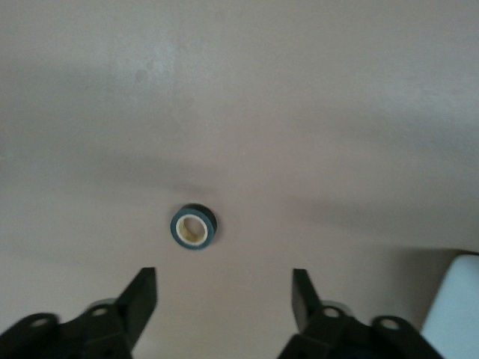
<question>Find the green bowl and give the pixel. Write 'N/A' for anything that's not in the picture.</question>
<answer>N/A</answer>
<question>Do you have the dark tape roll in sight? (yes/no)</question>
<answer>yes</answer>
